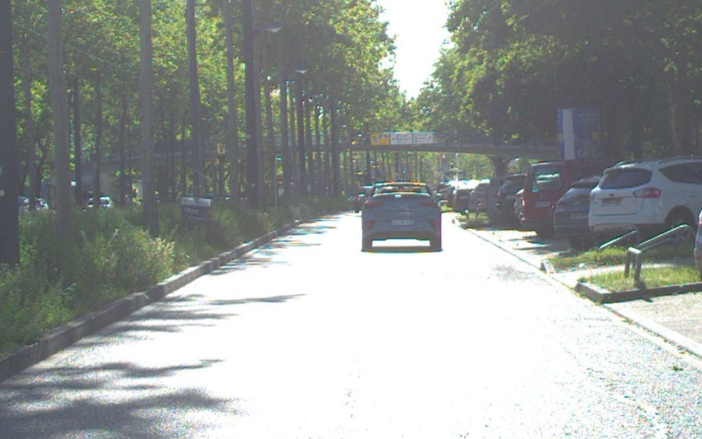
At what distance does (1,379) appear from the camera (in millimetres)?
17206

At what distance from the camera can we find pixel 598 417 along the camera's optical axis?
1540 cm

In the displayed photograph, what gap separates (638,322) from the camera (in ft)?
84.8

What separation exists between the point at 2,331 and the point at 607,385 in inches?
180

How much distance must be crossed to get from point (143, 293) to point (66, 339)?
7.77 m

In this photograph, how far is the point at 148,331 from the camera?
24229mm

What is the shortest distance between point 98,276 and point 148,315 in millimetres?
1094

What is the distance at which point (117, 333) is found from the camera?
2412cm

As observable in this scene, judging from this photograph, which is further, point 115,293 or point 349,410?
point 115,293

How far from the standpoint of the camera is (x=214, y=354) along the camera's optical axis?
2111 centimetres

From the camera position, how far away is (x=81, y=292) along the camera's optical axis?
23.0 meters

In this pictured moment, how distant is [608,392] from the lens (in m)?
17.1

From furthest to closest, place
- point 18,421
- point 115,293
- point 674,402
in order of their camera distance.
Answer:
point 115,293, point 674,402, point 18,421

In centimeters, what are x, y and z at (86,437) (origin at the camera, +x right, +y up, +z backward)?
(-157, -128, -1433)

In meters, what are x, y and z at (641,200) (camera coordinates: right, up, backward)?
(5.21, 0.35, -43.24)

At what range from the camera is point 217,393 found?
56.2 ft

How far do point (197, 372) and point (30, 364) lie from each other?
4.43 feet

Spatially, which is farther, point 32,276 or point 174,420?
point 32,276

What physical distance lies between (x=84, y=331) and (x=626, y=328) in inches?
229

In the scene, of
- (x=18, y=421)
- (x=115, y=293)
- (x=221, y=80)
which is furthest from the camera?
(x=221, y=80)

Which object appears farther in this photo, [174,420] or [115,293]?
[115,293]

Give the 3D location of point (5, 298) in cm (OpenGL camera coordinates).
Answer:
(-287, -66, -2005)

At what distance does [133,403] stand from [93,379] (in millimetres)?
2086
